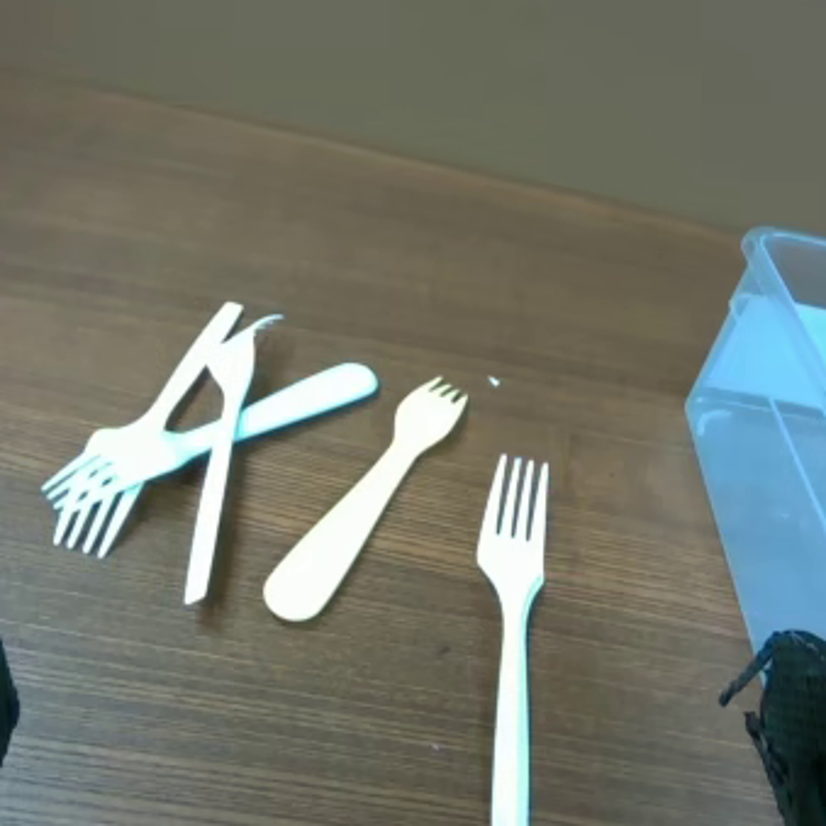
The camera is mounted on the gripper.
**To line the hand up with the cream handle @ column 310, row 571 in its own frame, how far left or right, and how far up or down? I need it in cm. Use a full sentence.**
The alignment correction needed for the cream handle @ column 310, row 571 in the gripper's frame is 2.9 cm to the left and 11.4 cm down.

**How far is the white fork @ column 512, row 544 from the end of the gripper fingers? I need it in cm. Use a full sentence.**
The Euclidean distance from the gripper fingertips to the white fork @ column 512, row 544 is 22.9 cm.

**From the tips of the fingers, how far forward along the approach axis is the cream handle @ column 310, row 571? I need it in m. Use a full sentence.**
Measured along the approach axis, the fingertips are short of the cream handle @ column 310, row 571 by 0.159 m.

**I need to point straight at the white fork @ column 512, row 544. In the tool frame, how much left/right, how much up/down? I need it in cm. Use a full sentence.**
The sideways and vertical offset from the gripper's axis to the white fork @ column 512, row 544 is 4.9 cm to the right and 12.3 cm down.

